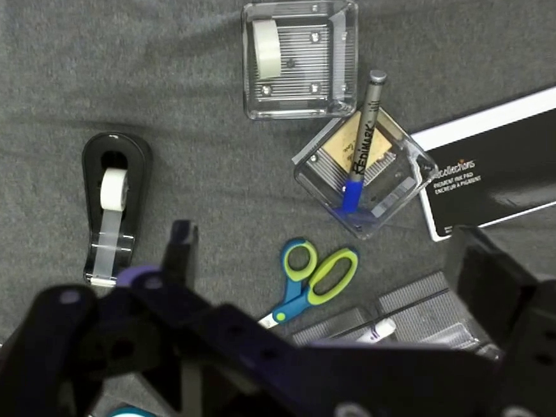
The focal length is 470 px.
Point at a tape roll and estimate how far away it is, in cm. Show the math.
Position in the image: (113, 184)
Opposite edges: (111, 210), (116, 168)
Apparent span = √((116 − 111)² + (210 − 168)²) = 42 px
Real span ≈ 4.3 cm
Distance from the camera = focal length × real span ÷ apparent span = 470 × 4.3 ÷ 42 = 48.1 cm
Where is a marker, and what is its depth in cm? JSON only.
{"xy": [354, 184], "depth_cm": 48.3}
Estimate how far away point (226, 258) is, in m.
0.545
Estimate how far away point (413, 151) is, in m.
0.490
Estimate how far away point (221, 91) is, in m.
0.500
